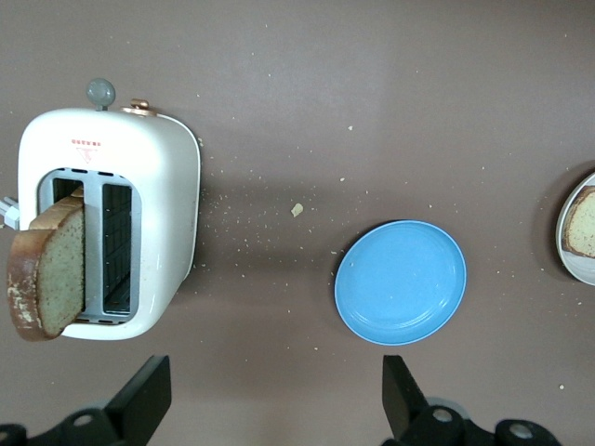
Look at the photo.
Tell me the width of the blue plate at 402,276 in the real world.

Approximately 20.0 centimetres.

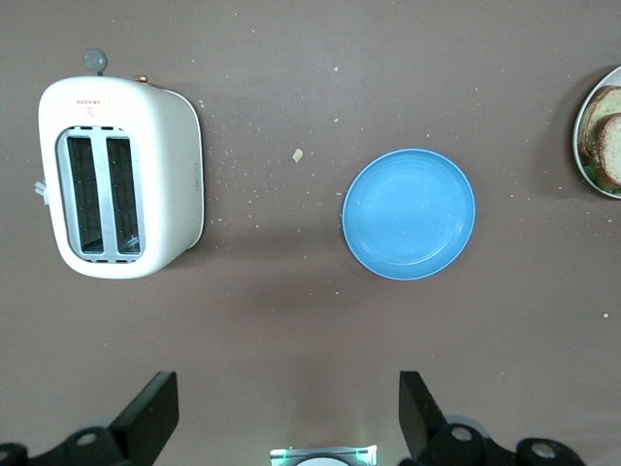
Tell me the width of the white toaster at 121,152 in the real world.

Approximately 18.1 centimetres.

